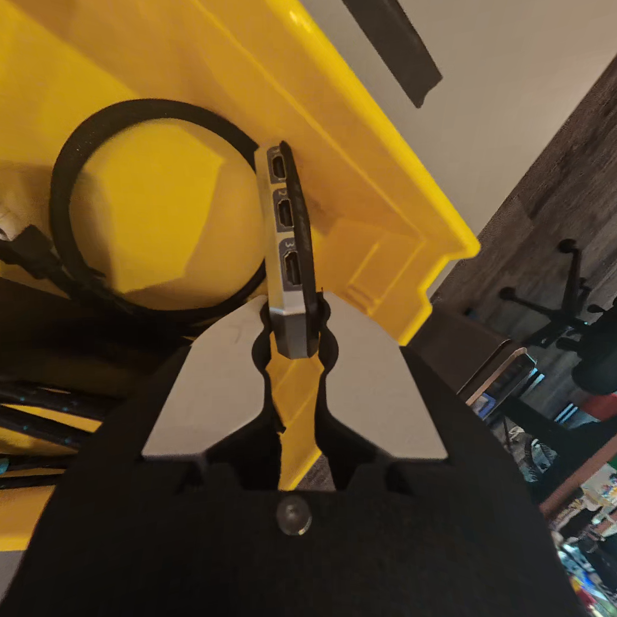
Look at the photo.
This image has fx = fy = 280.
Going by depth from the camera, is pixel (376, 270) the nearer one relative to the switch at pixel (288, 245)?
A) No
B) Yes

A)

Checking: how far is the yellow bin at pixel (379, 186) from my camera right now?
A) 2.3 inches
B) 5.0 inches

B)

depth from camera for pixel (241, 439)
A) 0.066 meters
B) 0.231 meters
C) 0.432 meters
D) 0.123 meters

A)

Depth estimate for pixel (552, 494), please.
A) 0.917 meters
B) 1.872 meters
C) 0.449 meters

A)

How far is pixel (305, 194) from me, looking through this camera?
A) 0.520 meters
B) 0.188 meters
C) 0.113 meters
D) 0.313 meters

B)

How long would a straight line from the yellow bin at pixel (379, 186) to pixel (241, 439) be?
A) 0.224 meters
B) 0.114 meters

B)

